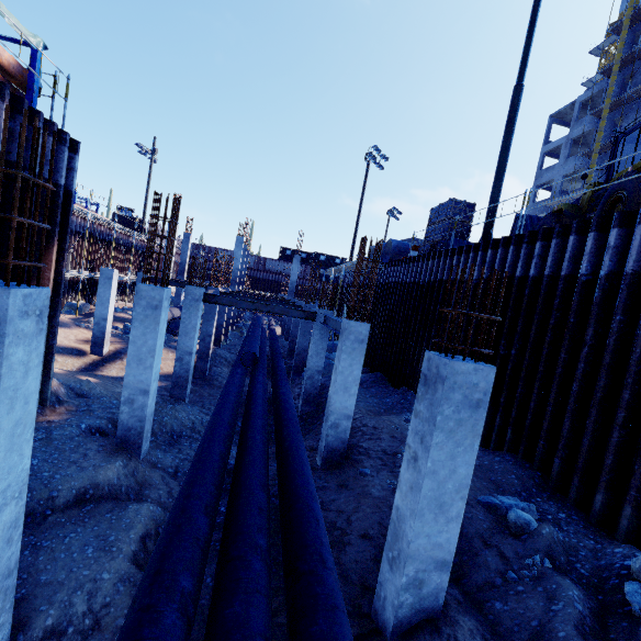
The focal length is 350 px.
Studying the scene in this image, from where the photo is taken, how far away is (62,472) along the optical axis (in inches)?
273

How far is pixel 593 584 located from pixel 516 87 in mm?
14322

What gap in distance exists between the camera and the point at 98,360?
1705cm

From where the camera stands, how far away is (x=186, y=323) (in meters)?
13.1

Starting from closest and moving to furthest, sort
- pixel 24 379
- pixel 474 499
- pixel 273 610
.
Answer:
pixel 24 379
pixel 273 610
pixel 474 499

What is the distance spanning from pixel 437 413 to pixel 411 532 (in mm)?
1489

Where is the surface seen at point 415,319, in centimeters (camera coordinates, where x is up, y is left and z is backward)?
(1, -419, -1546)

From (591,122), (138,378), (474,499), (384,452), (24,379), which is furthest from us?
(591,122)

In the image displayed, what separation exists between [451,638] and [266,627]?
2252mm

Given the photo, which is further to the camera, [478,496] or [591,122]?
[591,122]

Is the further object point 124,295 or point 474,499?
point 124,295

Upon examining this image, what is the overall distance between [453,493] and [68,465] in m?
7.49

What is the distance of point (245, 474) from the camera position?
240 inches

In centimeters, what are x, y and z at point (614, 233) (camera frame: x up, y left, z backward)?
(174, -588, -702)

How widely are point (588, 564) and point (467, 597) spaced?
2007mm

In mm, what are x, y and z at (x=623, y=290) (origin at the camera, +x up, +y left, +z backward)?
(565, -5753, -6616)

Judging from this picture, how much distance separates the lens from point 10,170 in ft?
10.4

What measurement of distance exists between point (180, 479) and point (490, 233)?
1251cm

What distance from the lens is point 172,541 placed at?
14.0ft

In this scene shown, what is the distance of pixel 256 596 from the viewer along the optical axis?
12.2 feet

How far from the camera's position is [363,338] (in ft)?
29.5

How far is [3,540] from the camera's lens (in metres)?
3.69

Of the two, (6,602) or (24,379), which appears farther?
(6,602)
